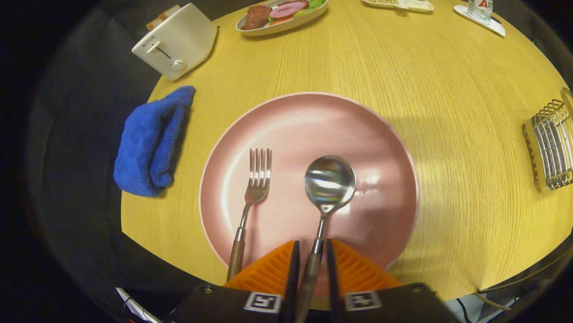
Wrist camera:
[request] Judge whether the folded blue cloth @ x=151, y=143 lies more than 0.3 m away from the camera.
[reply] nope
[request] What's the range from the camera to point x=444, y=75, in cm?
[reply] 15.7 cm
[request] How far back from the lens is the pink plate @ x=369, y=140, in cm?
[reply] 15.9 cm
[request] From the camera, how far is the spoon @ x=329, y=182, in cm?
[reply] 15.8 cm
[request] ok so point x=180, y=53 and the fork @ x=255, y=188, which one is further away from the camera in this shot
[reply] point x=180, y=53
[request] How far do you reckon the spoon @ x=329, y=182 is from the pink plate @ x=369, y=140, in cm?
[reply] 5.5 cm
